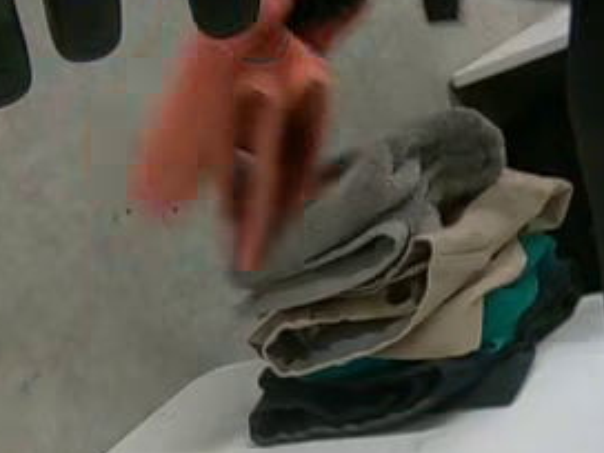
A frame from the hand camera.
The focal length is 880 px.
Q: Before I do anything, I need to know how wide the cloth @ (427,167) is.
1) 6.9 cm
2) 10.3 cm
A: 1
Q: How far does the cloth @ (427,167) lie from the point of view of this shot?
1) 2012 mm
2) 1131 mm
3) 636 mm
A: 3
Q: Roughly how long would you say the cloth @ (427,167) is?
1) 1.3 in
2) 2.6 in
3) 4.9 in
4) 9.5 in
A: 4
